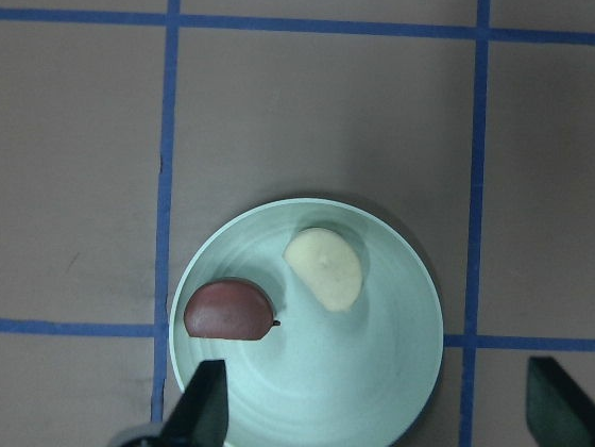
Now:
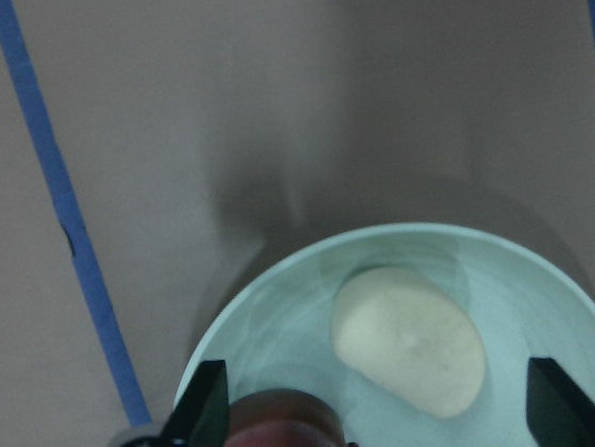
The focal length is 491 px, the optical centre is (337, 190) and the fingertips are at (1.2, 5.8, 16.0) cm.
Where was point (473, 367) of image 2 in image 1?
[352, 287]
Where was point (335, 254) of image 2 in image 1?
[300, 209]
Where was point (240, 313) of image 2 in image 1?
[239, 226]
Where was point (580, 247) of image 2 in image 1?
[438, 256]
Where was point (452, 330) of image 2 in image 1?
[347, 262]
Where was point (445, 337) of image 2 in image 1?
[342, 264]
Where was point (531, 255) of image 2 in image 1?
[403, 241]
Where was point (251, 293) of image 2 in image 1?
[248, 215]
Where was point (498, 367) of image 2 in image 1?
[375, 309]
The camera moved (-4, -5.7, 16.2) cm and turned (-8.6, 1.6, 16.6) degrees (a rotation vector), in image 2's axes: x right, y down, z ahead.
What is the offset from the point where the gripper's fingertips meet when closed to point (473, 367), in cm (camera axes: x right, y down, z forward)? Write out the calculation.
Match in image 1: (352, 287)
Lens distortion: small
With the camera's turn undone = (352, 287) rotated by (8.6, -1.6, -16.6) degrees = (354, 207)
Parallax in y = 207 - 367 = -160 px
Pixels from centre = 207 - 190 = 17 px
Depth = (focal length * move down - pixels from centre * move ahead) / parallax = (491 * (-5.7) - 17 * 16.2) / (-160) = (-2798.7 - 275.4) / (-160) = -3074.1 / (-160) = 19.2 cm
Right of the camera = (x - centre x) * depth / focal length = (473 - 337) * 19.2 / 491 = 5.3 cm
Down from the camera = (y - centre y) * depth / focal length = (367 - 190) * 19.2 / 491 = 6.9 cm
From the fingertips = (right, down, depth) - fingertips = (5.3, 6.9, 19.2) - (1.2, 5.8, 16.0) = (4.1, 1.1, 3.2) cm
Between the fingers? no
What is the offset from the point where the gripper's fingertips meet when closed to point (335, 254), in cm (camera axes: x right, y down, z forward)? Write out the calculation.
Match in image 1: (300, 209)
Lens distortion: small
With the camera's turn undone = (300, 209) rotated by (8.6, -1.6, -16.6) degrees = (283, 148)
Parallax in y = 148 - 254 = -106 px
Pixels from centre = 148 - 190 = -42 px
Depth = (focal length * move down - pixels from centre * move ahead) / parallax = (491 * (-5.7) - (-42) * 16.2) / (-106) = (-2798.7 - (-680.4)) / (-106) = -2118.3 / (-106) = 20.0 cm
Right of the camera = (x - centre x) * depth / focal length = (335 - 337) * 20.0 / 491 = -0.1 cm
Down from the camera = (y - centre y) * depth / focal length = (254 - 190) * 20.0 / 491 = 2.6 cm
From the fingertips = (right, down, depth) - fingertips = (-0.1, 2.6, 20.0) - (1.2, 5.8, 16.0) = (-1.3, -3.2, 4.0) cm
Between the fingers? no
